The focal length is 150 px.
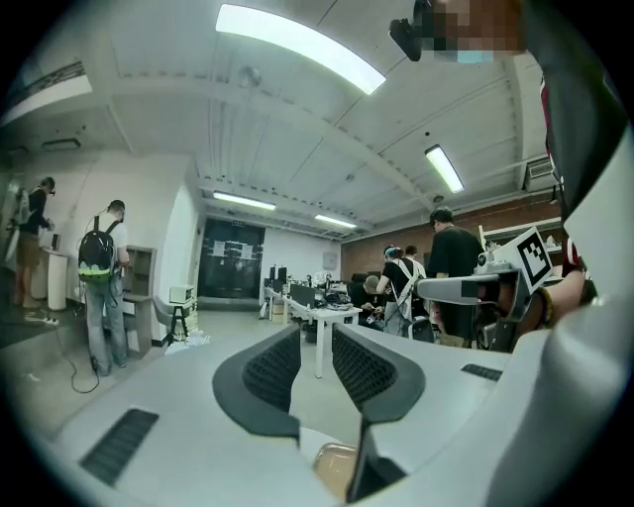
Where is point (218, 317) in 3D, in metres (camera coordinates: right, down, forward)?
(-2.542, 1.688, 3.288)

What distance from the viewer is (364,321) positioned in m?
2.014

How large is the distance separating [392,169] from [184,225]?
3978 mm

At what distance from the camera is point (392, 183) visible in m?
2.776

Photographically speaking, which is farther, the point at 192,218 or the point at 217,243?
the point at 217,243

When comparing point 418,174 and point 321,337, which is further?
point 418,174

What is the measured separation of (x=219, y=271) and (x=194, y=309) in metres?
2.151

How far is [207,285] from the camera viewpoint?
13.668 feet

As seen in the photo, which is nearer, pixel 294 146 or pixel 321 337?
pixel 321 337

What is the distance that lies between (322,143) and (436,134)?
166.0cm

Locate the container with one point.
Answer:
(336, 467)

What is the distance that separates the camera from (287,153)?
7.058ft

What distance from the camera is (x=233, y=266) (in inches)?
183.58

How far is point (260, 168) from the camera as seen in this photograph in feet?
8.173

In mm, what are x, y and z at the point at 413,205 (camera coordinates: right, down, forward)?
(2643, -1282, 3595)

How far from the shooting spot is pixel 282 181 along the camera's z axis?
2.937m

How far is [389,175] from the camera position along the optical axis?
7.410ft

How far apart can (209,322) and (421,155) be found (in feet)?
17.450
